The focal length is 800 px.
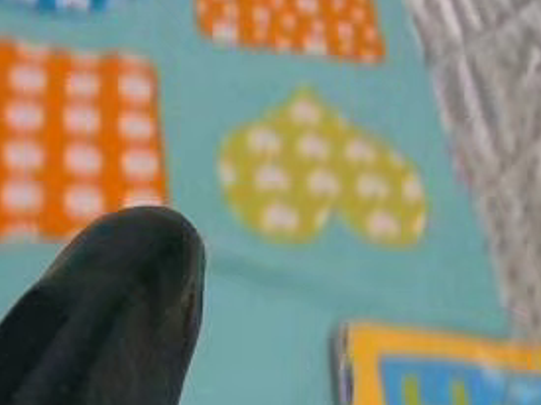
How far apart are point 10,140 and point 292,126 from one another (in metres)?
0.157

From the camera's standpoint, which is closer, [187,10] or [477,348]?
[477,348]

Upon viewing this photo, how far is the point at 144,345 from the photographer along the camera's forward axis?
0.276ft

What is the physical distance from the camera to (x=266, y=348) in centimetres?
38.2

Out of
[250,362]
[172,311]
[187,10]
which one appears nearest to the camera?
[172,311]

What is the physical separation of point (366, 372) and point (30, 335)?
323 millimetres

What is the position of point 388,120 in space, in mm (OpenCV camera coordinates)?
(79, -54, 527)

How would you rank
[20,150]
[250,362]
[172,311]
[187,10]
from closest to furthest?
[172,311]
[250,362]
[20,150]
[187,10]

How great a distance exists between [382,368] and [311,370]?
35 mm

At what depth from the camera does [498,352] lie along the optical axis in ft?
1.356

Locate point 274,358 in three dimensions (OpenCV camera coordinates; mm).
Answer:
(3, 73, 380)

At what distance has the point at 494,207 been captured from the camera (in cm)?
50.5

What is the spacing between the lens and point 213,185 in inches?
17.56

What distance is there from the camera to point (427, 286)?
442 millimetres

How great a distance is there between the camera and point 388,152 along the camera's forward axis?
0.506m

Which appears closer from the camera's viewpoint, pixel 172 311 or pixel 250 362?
pixel 172 311

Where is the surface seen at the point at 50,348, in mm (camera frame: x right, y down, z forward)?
(-18, 12, 72)

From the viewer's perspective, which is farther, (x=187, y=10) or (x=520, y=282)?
(x=187, y=10)

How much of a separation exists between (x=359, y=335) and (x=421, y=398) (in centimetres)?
4.3

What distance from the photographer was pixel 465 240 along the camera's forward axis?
0.473 meters

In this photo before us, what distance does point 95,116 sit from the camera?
1.497ft

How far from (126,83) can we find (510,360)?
10.44 inches

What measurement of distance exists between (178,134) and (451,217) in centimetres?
16.9
